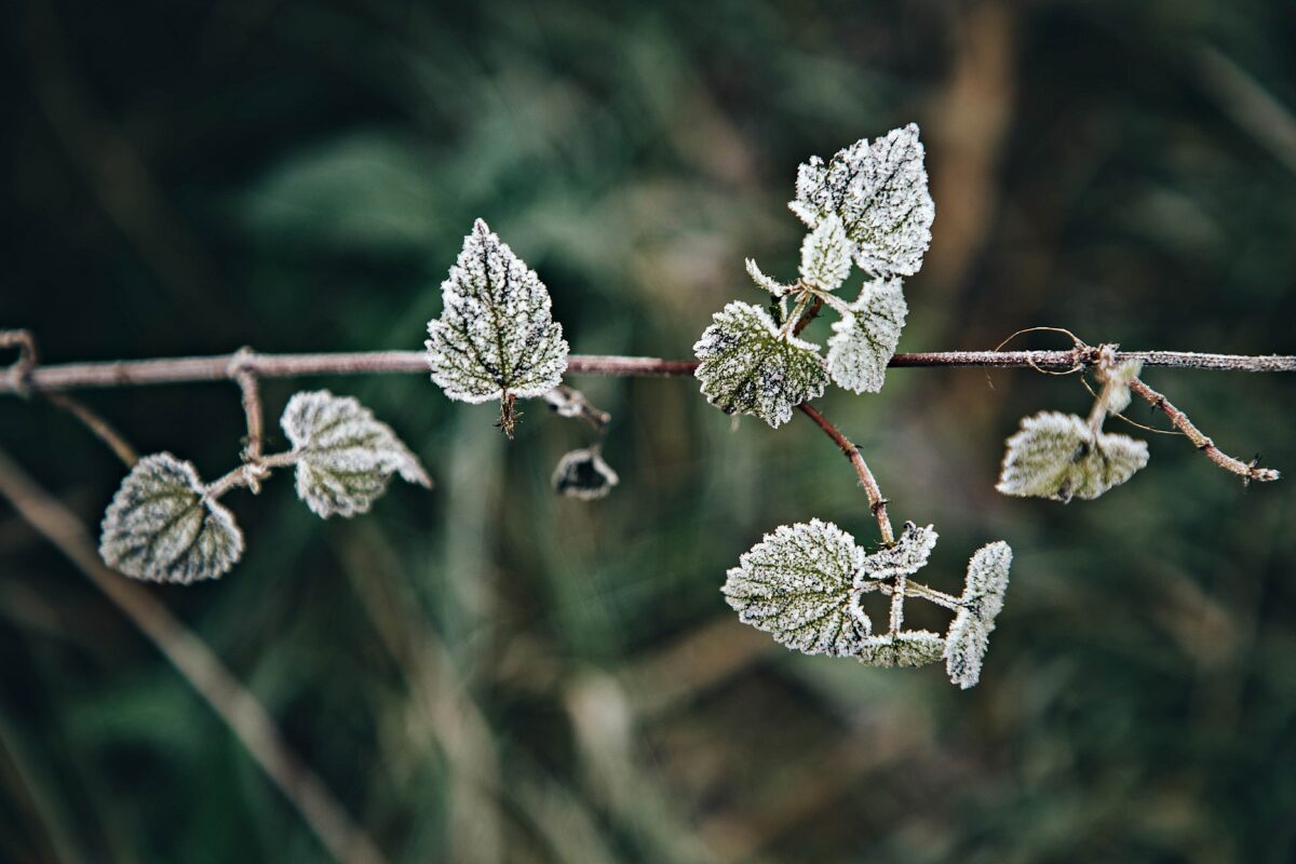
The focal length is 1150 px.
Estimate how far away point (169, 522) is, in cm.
20.1
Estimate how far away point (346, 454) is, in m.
0.199
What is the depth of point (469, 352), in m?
0.181
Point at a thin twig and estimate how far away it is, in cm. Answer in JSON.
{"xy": [1201, 437], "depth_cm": 17.4}
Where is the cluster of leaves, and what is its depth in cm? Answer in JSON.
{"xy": [210, 532], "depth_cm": 20.1}
